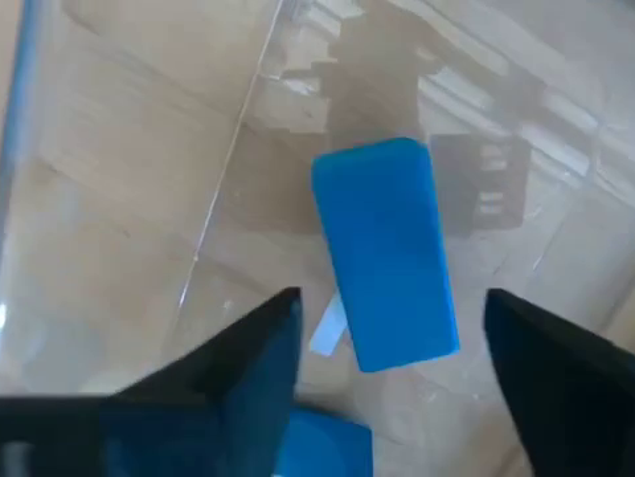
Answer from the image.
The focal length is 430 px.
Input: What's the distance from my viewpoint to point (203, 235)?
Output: 0.160 m
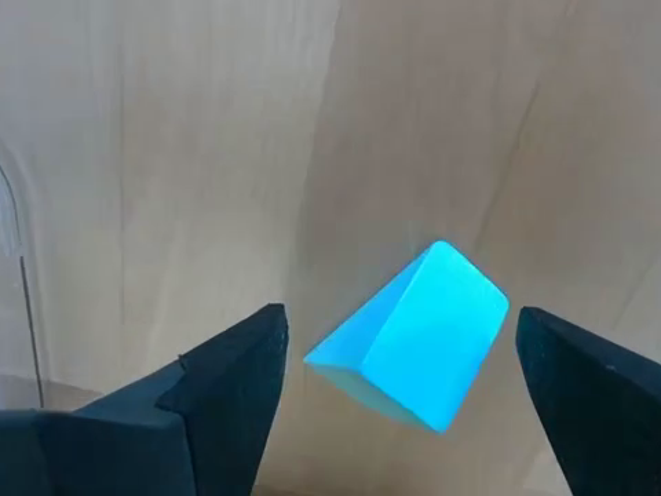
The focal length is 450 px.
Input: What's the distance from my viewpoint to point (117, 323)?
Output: 0.140 m
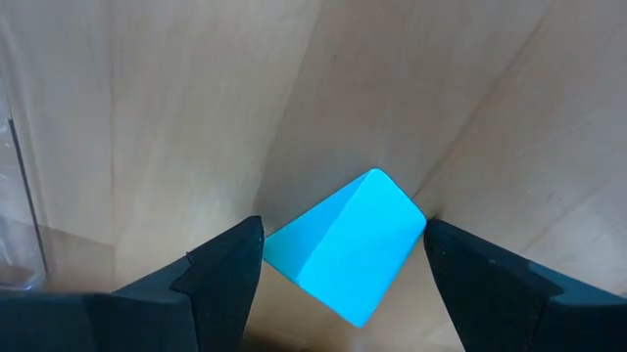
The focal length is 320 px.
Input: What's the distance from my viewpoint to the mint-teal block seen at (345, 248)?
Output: 0.095 m
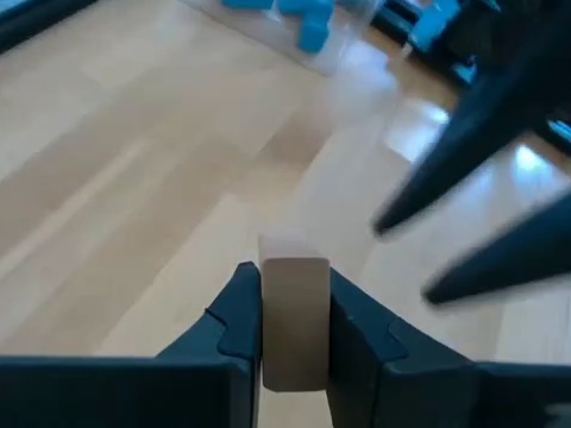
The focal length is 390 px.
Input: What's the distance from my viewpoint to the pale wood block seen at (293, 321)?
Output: 0.087 m
